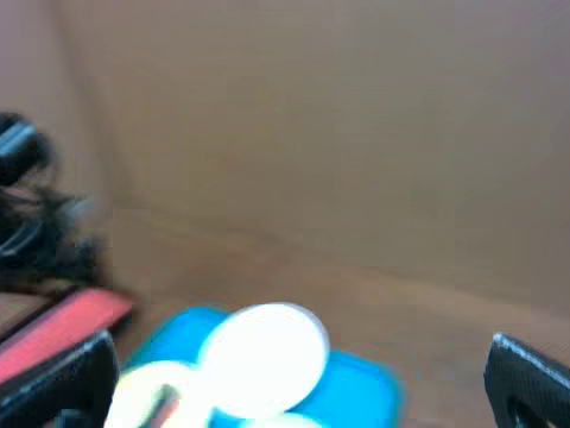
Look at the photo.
Question: I want to know how far the point at column 411, row 323 is from the camera. Roughly is fine.
Answer: It's about 0.63 m away.

Question: How far into the scene is the point at column 513, row 400, counting from the camera? Roughly is fine.
Answer: Approximately 0.08 m.

Question: Which lies at a shorter distance from the camera: the point at column 435, row 162 or the point at column 37, row 26?
Answer: The point at column 435, row 162 is the nearer one.

Question: Which has more distance from the camera: the point at column 246, row 119 or the white plate located at column 267, row 356?
Answer: Farther: the point at column 246, row 119

Question: Estimate the distance between the camera and the point at column 529, row 357. Roughly is fine.
Answer: About 0.08 m.

Question: Less than 0.3 m from the camera: is that where the point at column 486, row 199 is?
Answer: no

